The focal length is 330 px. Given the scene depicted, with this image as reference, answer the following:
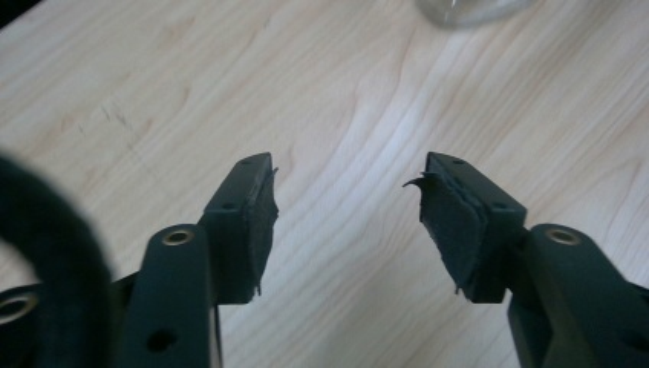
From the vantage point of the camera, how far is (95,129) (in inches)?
9.23

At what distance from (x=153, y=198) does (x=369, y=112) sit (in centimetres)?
13.6

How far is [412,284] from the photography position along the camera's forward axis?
146 mm

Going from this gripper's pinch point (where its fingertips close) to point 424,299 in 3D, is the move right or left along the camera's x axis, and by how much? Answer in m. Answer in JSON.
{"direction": "right", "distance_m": 0.033}

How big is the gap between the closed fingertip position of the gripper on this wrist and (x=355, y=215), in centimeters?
5.6

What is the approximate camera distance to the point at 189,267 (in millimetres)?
65

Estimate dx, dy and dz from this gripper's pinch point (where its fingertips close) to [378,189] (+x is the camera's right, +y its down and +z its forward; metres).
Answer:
(0.017, 0.001, 0.057)

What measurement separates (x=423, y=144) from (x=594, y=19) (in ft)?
0.40

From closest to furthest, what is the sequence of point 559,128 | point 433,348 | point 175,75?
point 433,348, point 559,128, point 175,75

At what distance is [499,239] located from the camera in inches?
3.01

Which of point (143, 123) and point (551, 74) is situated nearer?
point (551, 74)

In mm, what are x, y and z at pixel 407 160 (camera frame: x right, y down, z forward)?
(43, -12, 172)

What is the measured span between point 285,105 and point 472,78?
0.11 metres

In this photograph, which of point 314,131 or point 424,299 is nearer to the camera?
point 424,299

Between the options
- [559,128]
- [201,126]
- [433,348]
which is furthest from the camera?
[201,126]

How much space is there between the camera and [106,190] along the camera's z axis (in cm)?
20.7

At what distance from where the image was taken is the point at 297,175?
7.18 inches

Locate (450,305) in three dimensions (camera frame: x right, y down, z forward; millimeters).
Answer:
(53, 51, 139)

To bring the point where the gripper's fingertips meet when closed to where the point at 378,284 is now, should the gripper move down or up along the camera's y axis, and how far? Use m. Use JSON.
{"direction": "down", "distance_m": 0.043}

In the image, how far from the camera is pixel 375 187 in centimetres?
16.9

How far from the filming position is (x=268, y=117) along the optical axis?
0.20m

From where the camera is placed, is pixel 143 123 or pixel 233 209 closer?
pixel 233 209

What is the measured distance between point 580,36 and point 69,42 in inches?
15.22

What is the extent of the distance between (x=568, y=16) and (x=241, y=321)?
24.3 cm

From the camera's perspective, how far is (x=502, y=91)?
178 mm

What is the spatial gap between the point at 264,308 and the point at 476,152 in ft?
0.42

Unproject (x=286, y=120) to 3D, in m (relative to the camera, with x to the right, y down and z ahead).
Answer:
(-0.023, -0.039, 0.201)
